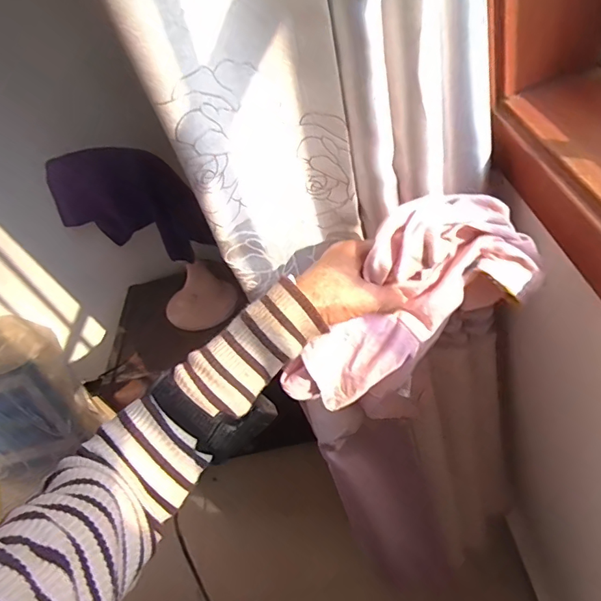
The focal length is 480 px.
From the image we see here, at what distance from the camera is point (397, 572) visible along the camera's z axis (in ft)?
2.891

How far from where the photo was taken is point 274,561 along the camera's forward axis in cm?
139.2

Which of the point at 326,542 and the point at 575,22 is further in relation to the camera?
the point at 326,542

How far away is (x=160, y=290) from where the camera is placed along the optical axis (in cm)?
131.3

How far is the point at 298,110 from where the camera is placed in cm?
41.3

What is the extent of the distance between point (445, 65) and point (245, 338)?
0.271 m

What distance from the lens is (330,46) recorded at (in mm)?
367

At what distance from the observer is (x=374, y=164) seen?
1.470 feet

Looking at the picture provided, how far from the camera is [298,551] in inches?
54.84

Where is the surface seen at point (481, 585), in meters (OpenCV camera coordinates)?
(0.507, 0.796, 1.347)

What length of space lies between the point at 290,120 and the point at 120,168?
67.6cm

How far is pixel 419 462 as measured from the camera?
770mm

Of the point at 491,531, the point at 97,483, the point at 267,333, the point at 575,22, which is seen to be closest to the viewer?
the point at 97,483

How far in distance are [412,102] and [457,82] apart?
0.044 m

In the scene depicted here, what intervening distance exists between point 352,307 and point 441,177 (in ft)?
0.574

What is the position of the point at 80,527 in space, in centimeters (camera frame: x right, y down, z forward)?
(-12.1, 12.5, 26.4)

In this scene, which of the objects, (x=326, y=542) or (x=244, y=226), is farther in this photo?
(x=326, y=542)

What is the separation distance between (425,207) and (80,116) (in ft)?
2.240

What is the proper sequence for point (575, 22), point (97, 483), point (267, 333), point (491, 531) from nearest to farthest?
point (97, 483) → point (267, 333) → point (575, 22) → point (491, 531)

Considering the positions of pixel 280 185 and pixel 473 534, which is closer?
pixel 280 185

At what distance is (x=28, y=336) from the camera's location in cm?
139.2

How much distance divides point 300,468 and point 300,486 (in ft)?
0.171

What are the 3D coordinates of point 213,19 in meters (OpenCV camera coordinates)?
(-0.062, -0.198, 0.339)
